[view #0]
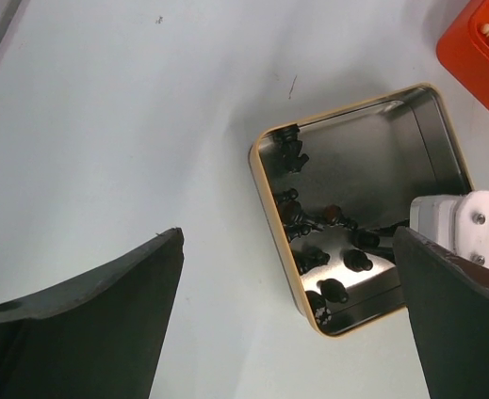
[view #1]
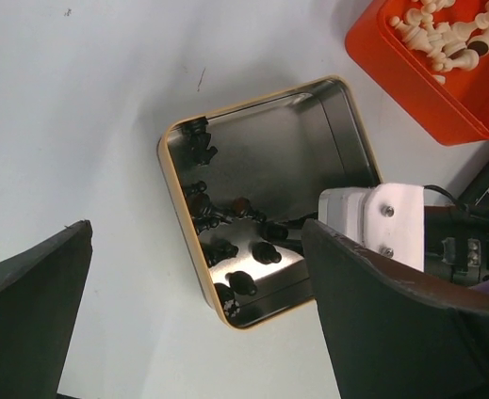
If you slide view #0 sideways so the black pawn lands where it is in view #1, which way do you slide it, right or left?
left
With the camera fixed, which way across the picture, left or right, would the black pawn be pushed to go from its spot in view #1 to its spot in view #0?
right
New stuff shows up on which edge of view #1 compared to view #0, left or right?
right
